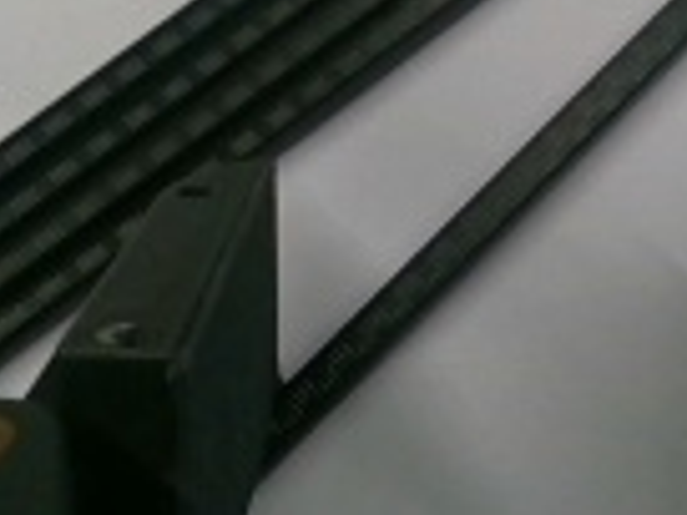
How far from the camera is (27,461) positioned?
0.214 ft

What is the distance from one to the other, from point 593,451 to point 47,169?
0.064m

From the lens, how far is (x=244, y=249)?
85 mm

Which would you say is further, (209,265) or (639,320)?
(639,320)

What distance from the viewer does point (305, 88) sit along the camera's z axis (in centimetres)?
12.1

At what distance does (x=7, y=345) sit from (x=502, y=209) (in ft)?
0.172

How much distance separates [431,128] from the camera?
0.397 ft

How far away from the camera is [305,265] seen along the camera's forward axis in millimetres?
116

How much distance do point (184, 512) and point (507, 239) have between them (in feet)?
0.182

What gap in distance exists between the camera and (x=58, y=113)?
0.120 m

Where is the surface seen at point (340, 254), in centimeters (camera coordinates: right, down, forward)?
(0.0, 0.0, 11.6)

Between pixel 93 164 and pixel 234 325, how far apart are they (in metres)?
0.044

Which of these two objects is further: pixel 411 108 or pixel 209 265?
pixel 411 108

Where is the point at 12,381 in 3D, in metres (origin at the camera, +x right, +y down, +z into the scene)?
(-0.033, 0.012, 0.113)

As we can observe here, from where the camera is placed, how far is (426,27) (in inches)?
4.85

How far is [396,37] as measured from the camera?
4.79 inches

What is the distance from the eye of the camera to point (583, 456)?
107mm

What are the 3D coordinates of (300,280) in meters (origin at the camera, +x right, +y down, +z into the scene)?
(-0.004, 0.002, 0.116)

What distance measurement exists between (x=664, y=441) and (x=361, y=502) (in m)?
0.030

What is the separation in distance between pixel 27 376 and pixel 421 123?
0.160ft
